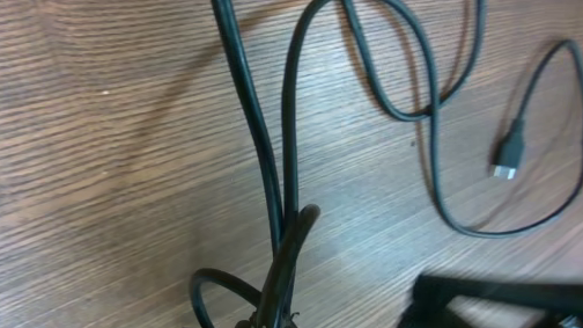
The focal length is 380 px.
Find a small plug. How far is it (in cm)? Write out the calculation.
Location: (507, 161)
Edge pixels: (503, 177), (517, 120)
Size in pixels = √((517 − 503)² + (177 − 120)²) = 59 px
Real size ≈ 5.0 cm
Distance from the camera = focal length × real size / size in pixels = 380 × 5.0 / 59 = 32.2 cm
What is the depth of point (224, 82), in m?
0.177
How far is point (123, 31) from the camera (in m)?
0.149
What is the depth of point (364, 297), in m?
0.279
